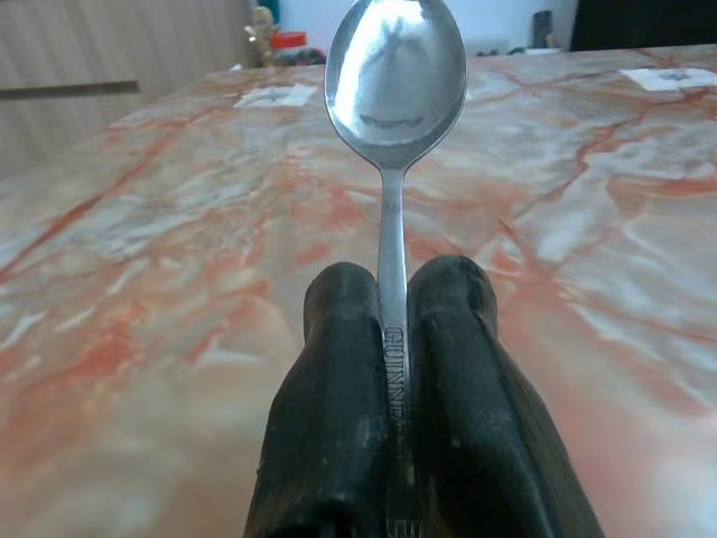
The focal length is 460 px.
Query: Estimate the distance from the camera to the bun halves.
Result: I can't spot any bun halves.
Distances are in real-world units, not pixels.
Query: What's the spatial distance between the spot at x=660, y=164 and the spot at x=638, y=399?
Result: Roughly 26.1 cm.
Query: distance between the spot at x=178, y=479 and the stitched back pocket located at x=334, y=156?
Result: I can't answer that: there isn't a stitched back pocket in the photo.
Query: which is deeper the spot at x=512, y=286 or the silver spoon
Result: The spot at x=512, y=286.
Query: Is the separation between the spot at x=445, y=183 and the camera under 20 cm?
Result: No.
